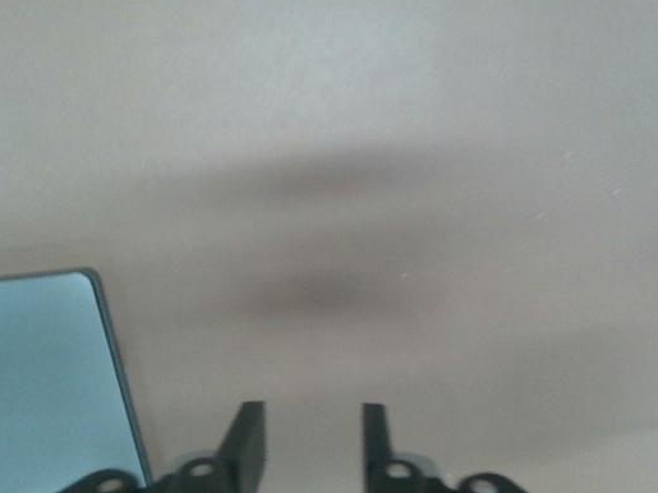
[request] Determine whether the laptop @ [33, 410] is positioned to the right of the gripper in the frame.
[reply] No
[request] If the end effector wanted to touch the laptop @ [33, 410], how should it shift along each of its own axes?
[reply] 9.2 inches left / 3.5 inches down / 8.4 inches forward
